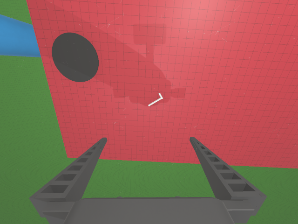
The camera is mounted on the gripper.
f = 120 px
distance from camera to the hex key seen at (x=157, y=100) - 292 mm
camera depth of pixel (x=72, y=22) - 236 mm
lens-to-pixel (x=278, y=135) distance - 331 mm
